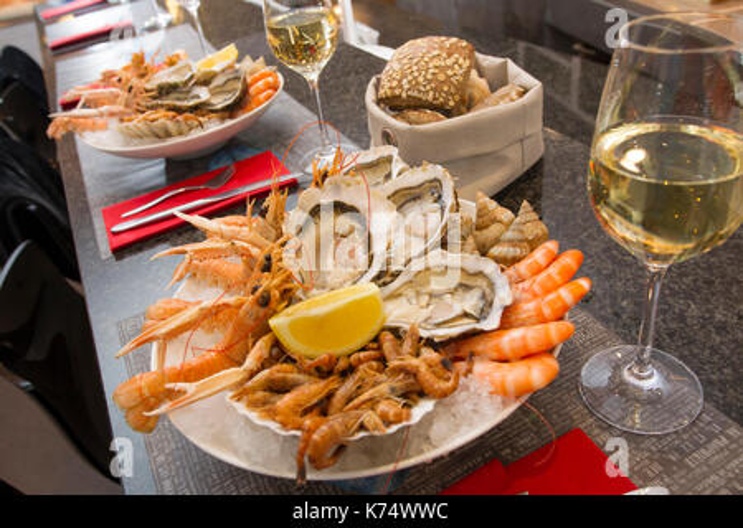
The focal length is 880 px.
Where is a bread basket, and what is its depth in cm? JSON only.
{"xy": [473, 132], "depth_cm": 83.9}
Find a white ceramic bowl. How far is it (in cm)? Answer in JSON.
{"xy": [184, 141], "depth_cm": 99.9}
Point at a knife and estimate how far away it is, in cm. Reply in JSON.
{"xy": [200, 203], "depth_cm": 95.6}
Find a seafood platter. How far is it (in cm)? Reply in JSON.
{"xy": [354, 322], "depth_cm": 66.6}
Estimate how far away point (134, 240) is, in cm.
93.5
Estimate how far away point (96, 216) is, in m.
1.004
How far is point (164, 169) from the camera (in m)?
1.070
